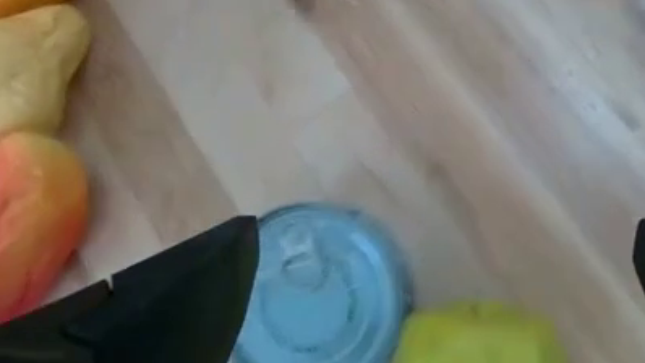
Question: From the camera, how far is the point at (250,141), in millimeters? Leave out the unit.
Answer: 290

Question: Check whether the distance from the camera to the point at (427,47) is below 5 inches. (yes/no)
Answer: No.

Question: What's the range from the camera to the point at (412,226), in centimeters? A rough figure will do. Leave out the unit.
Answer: 26

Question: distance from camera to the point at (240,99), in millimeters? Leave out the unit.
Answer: 295

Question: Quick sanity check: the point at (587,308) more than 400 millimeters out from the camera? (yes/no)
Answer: No.

